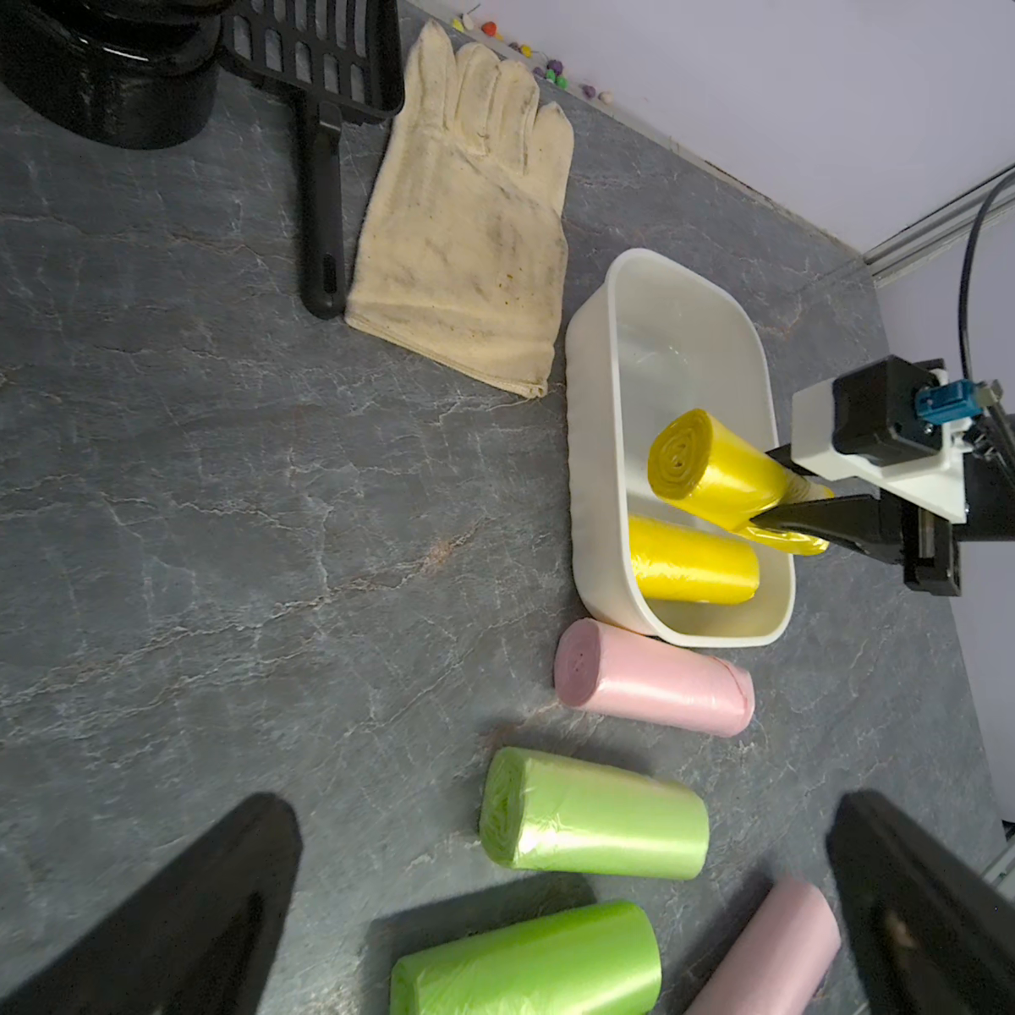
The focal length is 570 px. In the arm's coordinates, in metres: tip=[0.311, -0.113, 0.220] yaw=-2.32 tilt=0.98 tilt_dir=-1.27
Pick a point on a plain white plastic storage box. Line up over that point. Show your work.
Plain white plastic storage box: at (591, 494)
Going straight down, the gripper lands at: (276, 757)
Gap right in the picture ≈ 0.148 m
Gap up in the picture ≈ 0.132 m
Picture right, in the arm's axes = (cos(yaw), sin(yaw)) = (cos(-2.32), sin(-2.32)) = (-0.681, -0.732)
Picture up, in the arm's axes = (-sin(yaw), cos(yaw)) = (0.732, -0.681)
Move = gap right × picture right + gap up × picture up = 0.148 × (-0.681, -0.732) + 0.132 × (0.732, -0.681) = (-0.004, -0.198) m
Goal = tip + move = (0.311, -0.113) + (-0.004, -0.198) = (0.307, -0.311) m
Distance to move = √((-0.004)² + (-0.198)²) = 0.198 m
Lined up already (within 0.02 m)? 0.198 ≥ 0.02, so no
